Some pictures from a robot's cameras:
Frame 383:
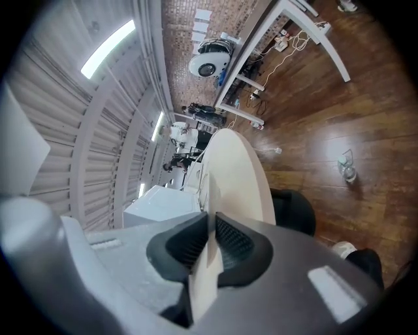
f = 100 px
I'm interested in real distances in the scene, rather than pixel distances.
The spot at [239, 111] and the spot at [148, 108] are 3.0 m apart.
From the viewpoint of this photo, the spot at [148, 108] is 2.5 m away.
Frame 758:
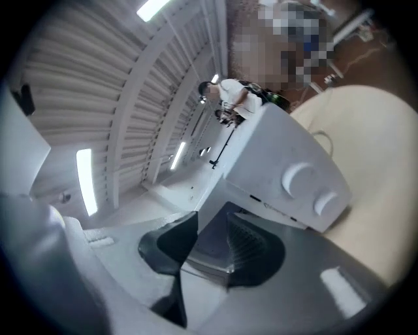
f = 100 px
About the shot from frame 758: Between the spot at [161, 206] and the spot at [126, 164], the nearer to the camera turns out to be the spot at [126, 164].
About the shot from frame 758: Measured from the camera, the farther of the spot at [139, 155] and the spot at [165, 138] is the spot at [165, 138].
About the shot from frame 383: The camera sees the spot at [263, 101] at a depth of 1.3 m.
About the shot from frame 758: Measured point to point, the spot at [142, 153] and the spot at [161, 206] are 1.7 m apart.
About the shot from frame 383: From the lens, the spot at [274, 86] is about 1.1 m away.
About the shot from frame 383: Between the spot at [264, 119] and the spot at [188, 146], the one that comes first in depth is the spot at [264, 119].
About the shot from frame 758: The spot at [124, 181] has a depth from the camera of 2.2 m.
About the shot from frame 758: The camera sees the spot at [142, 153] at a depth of 2.5 m.
